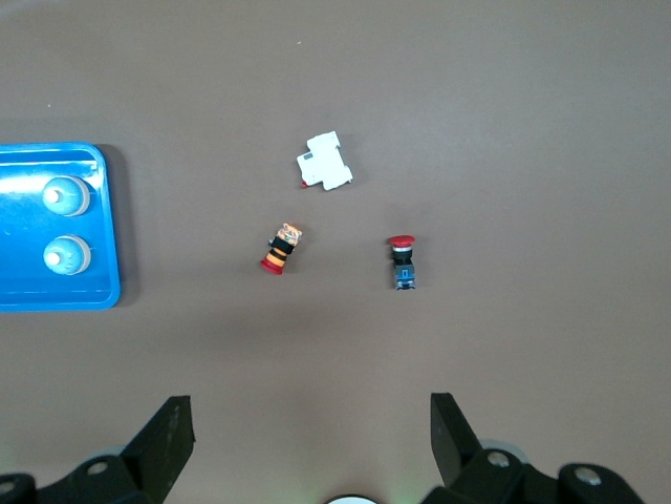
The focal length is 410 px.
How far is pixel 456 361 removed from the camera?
0.66 meters

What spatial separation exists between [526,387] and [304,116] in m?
0.56

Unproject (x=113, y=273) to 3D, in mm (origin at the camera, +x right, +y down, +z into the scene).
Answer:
(-355, 31, 638)

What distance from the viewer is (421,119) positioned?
0.60 metres

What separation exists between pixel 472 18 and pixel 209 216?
0.49 metres

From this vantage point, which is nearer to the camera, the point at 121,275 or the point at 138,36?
the point at 138,36

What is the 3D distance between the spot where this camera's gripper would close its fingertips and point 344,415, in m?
0.57

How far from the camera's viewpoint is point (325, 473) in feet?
2.33

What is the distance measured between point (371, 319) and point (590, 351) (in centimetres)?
35.6

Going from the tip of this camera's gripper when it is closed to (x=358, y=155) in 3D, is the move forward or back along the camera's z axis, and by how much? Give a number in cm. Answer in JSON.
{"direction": "forward", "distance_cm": 45.4}

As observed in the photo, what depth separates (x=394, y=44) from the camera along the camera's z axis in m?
0.59

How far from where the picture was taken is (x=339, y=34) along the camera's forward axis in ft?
1.94

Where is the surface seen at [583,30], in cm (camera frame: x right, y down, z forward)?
(35.0, -31.7, 57.2)

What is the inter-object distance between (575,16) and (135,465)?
721 millimetres

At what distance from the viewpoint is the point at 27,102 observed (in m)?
0.63

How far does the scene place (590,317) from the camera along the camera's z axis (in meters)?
0.64

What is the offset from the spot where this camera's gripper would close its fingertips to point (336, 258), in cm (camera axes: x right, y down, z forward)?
(0.8, -5.2, 48.3)

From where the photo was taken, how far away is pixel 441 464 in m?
0.13

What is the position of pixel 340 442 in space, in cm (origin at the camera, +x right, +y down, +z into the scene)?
(0.4, 32.6, 69.9)

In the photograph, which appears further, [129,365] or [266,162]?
[129,365]

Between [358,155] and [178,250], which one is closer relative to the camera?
[358,155]

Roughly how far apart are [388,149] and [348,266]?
7.47 inches

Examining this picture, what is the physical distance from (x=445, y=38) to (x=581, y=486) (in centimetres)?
62.1

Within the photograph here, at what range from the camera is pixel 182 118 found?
24.57 inches

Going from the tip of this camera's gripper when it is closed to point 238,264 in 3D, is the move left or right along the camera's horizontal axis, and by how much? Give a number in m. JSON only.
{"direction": "left", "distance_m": 0.150}
